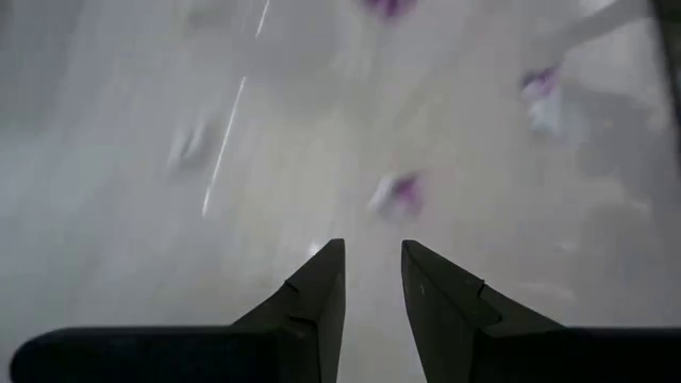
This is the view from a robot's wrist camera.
1. Find the distance between the surface at (68, 290) and the camera.
Options: 528 millimeters | 286 millimeters | 84 millimeters | 155 millimeters
155 millimeters
2. Find the distance between the surface at (55, 106) and the camera.
Options: 68 millimeters | 176 millimeters | 284 millimeters | 109 millimeters
176 millimeters
3. Find the distance between the surface at (280, 125) and the camera.
Options: 399 millimeters | 205 millimeters
205 millimeters
4. Find the distance between the surface at (614, 194) and the camera.
Options: 637 millimeters | 408 millimeters | 261 millimeters
261 millimeters
5. Find the distance between the surface at (25, 134) and the camera.
Options: 289 millimeters | 99 millimeters | 169 millimeters | 494 millimeters
169 millimeters
6. Find the distance between the surface at (329, 216) and the camera.
Options: 98 millimeters | 24 millimeters | 49 millimeters | 197 millimeters
197 millimeters
